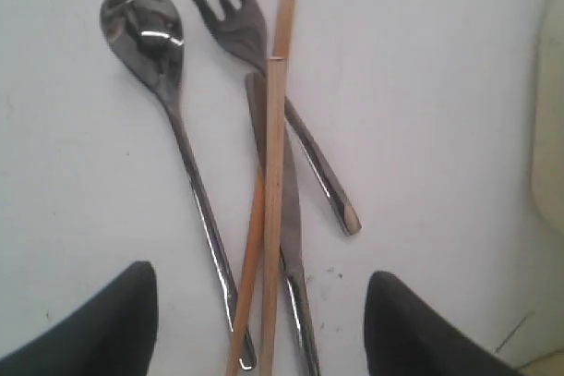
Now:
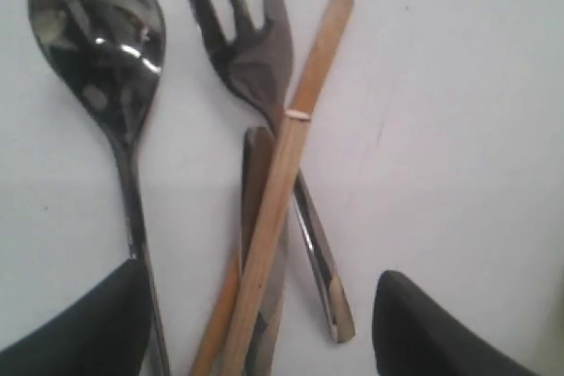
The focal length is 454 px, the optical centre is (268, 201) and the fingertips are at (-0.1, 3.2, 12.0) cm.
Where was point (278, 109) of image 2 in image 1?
[263, 59]
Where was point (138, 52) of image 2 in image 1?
[167, 34]
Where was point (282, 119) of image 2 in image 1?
[267, 64]
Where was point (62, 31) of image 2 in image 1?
[123, 30]
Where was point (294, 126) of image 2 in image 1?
[274, 65]
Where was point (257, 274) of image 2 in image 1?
[274, 176]
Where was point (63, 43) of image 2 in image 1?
[124, 38]
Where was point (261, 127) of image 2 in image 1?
[254, 73]
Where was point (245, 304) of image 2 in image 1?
[270, 199]
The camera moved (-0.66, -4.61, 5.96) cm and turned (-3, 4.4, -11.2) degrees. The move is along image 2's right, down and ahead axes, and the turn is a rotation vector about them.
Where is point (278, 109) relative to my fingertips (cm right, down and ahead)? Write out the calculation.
Match in image 1: (263, 59)
Lens distortion: small
With the camera's turn undone = (263, 59) rotated by (3, -4.4, 11.2) degrees = (258, 31)
Parallax in y = 31 − 109 = -78 px
Pixels from centre = 31 − 201 = -170 px
Depth = (focal length × move down − pixels from centre × move ahead) ÷ parallax = (454 × (-4.61) − (-170) × 5.96) ÷ (-78) = (-2092.94 − (-1013.2)) ÷ (-78) = -1079.74 ÷ (-78) = 13.8 cm
Right of the camera = (x − centre x) × depth ÷ focal length = (278 − 268) × 13.8 ÷ 454 = 0.3 cm
Down from the camera = (y − centre y) × depth ÷ focal length = (109 − 201) × 13.8 ÷ 454 = -2.8 cm
From the fingertips = (right, down, depth) − fingertips = (0.3, -2.8, 13.8) − (-0.1, 3.2, 12.0) = (0.4, -6.0, 1.8) cm
Would closing now pinch that exact spot? no
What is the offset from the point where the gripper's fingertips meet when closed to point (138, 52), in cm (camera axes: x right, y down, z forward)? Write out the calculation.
Match in image 1: (167, 34)
Lens distortion: small
With the camera's turn undone = (167, 34) rotated by (3, -4.4, 11.2) degrees = (166, -17)
Parallax in y = -17 − 52 = -69 px
Pixels from centre = -17 − 201 = -218 px
Depth = (focal length × move down − pixels from centre × move ahead) ÷ parallax = (454 × (-4.61) − (-218) × 5.96) ÷ (-69) = (-2092.94 − (-1299.28)) ÷ (-69) = -793.66 ÷ (-69) = 11.5 cm
Right of the camera = (x − centre x) × depth ÷ focal length = (138 − 268) × 11.5 ÷ 454 = -3.3 cm
Down from the camera = (y − centre y) × depth ÷ focal length = (52 − 201) × 11.5 ÷ 454 = -3.8 cm
From the fingertips = (right, down, depth) − fingertips = (-3.3, -3.8, 11.5) − (-0.1, 3.2, 12.0) = (-3.2, -7.0, -0.5) cm
Would closing now pinch that exact spot? no
